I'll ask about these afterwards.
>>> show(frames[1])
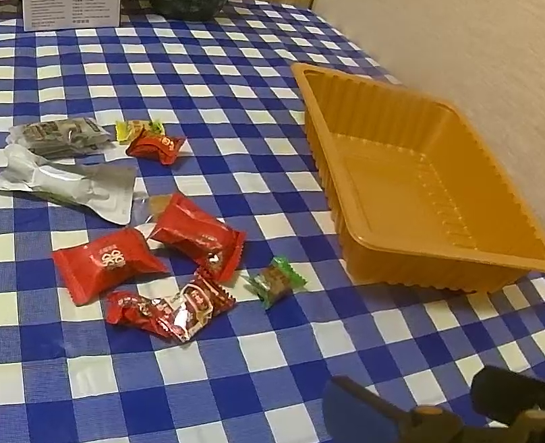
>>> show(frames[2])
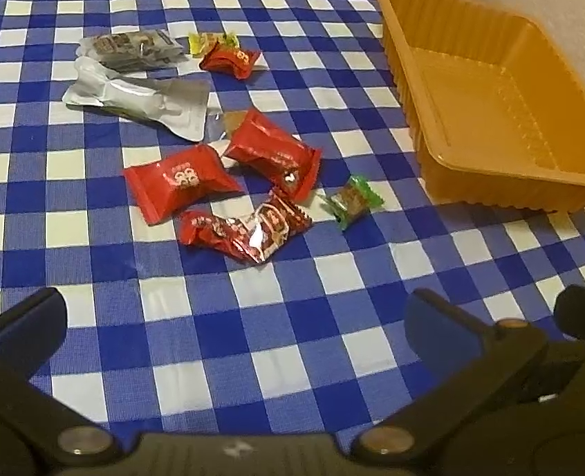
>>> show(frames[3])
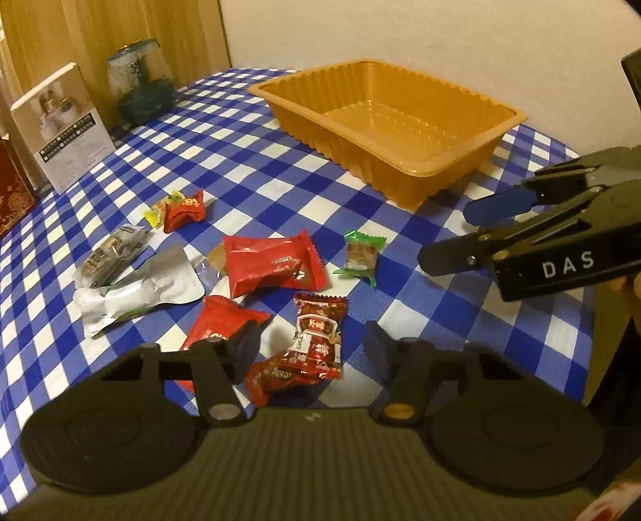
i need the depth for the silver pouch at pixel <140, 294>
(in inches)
I'd say 8 inches.

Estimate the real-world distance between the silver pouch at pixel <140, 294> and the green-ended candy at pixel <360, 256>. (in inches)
Roughly 6 inches in a straight line.

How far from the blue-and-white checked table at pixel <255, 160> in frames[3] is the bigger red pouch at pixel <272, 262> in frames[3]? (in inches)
The distance is about 7 inches.

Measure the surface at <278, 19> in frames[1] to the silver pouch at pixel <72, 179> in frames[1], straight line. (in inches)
Close to 23 inches.

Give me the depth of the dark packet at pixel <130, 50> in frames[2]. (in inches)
Its depth is about 15 inches.

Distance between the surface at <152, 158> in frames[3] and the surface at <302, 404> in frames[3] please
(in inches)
Around 15 inches.

